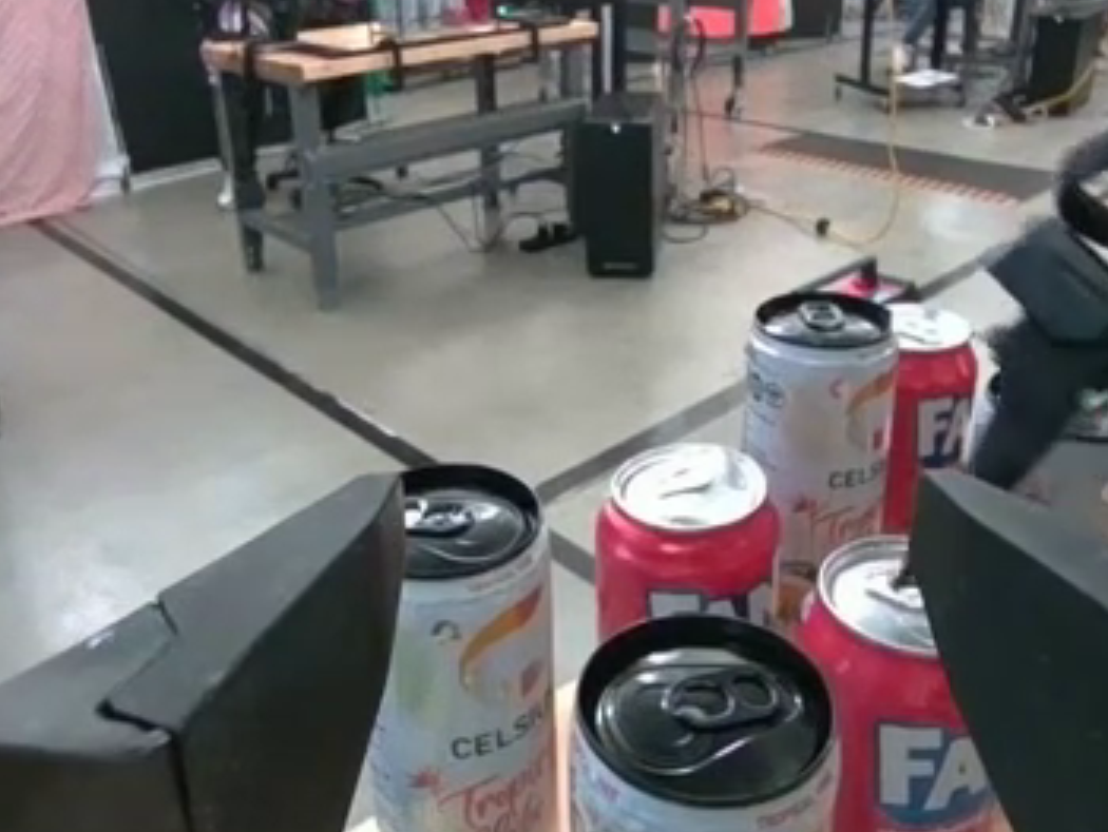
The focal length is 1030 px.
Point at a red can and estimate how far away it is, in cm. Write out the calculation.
Position in the image: (685, 520)
Edge pixels: (597, 543), (777, 532)
Size in the image = √((777 − 597)² + (543 − 532)²) = 180 px
Physical size ≈ 6.0 cm
Depth = focal length × physical size / size in the image = 1030 × 6.0 / 180 = 34.3 cm
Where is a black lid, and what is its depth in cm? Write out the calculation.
Position in the image: (701, 688)
Edge pixels: (580, 710), (831, 710)
Size in the image = 831 − 580 = 251 px
Physical size ≈ 5.2 cm
Depth = focal length × physical size / size in the image = 1030 × 5.2 / 251 = 21.3 cm
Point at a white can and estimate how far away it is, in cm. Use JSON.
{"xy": [460, 760], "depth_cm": 27.8}
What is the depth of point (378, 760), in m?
0.286
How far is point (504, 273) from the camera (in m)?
3.825
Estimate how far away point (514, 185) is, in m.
4.200
